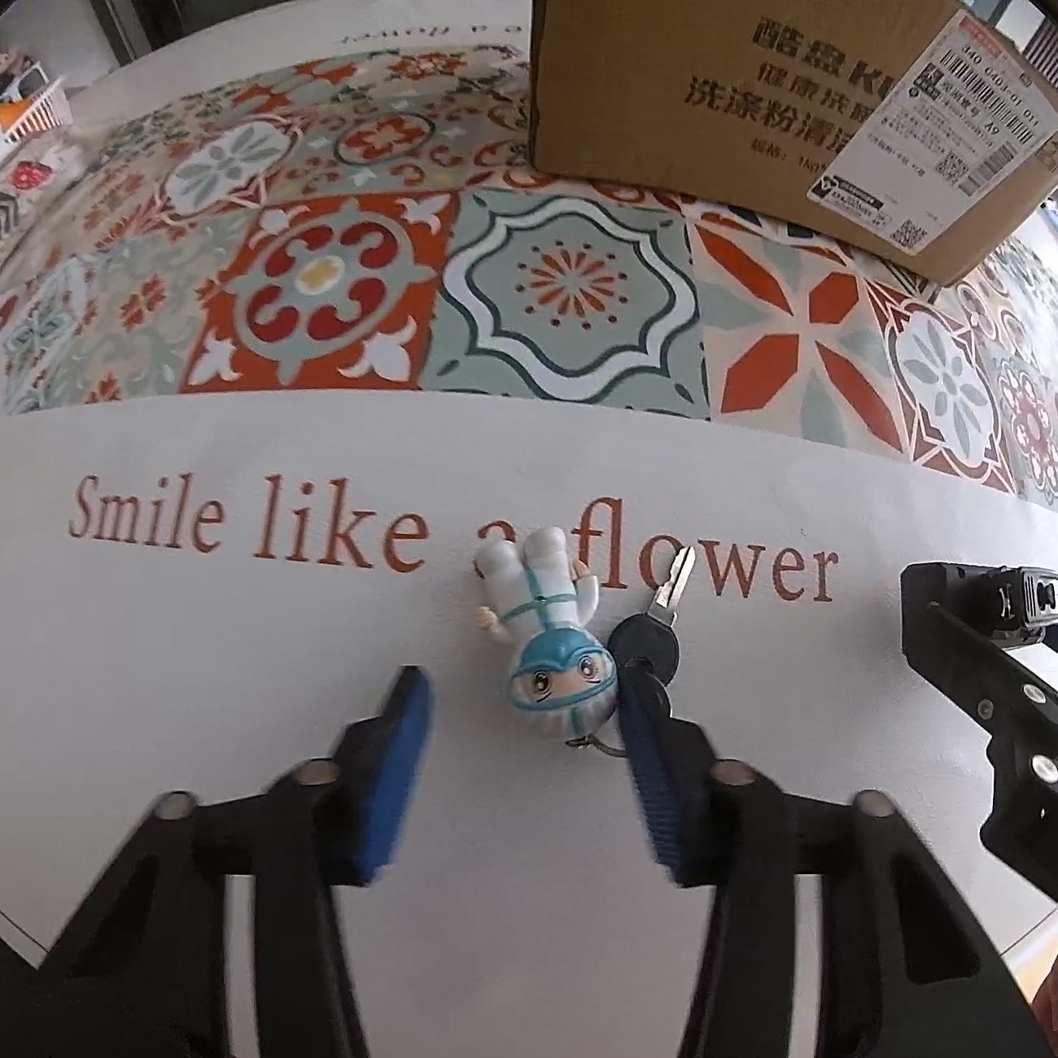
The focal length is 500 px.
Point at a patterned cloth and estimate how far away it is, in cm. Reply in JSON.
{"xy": [348, 222], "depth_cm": 16.0}
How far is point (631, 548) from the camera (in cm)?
14.0
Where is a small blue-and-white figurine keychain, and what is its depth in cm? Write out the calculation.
Pixel: (543, 596)
Edge pixels: (525, 539), (564, 737)
Size in pixels = √((564 − 525)² + (737 − 539)²) = 202 px
Physical size ≈ 5.0 cm
Depth = focal length × physical size ÷ size in pixels = 500 × 5.0 ÷ 202 = 12.4 cm
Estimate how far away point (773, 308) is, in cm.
15.9
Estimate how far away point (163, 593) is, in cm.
13.2
